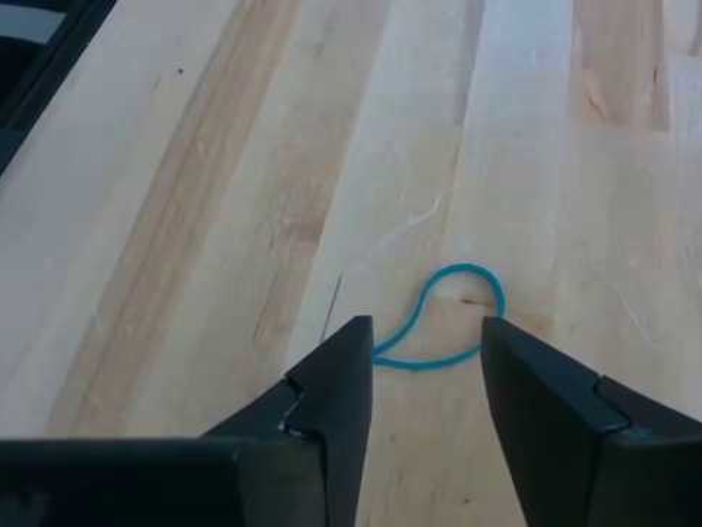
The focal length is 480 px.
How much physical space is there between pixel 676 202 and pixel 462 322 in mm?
100

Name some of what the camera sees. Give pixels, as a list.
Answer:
- single teal rubber band [442,318]

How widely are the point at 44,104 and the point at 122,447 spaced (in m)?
0.243

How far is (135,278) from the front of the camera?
18.4 cm

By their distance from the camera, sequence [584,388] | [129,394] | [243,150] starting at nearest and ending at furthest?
[584,388]
[129,394]
[243,150]

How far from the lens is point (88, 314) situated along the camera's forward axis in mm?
180

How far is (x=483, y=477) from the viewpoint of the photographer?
143 millimetres

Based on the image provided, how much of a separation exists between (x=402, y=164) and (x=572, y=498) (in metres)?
0.150

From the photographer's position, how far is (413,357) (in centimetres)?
16.1

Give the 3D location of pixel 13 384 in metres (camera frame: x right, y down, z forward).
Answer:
(-0.114, 0.041, 0.172)

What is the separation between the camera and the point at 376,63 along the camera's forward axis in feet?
0.722

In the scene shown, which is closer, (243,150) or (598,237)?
(598,237)

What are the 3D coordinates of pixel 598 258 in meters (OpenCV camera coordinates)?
(0.092, -0.002, 0.169)

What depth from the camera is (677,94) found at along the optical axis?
0.197m

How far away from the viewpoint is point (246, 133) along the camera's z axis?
0.209m

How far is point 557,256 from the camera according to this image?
0.171 meters

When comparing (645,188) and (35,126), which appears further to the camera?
(35,126)

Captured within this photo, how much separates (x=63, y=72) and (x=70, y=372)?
0.147 m
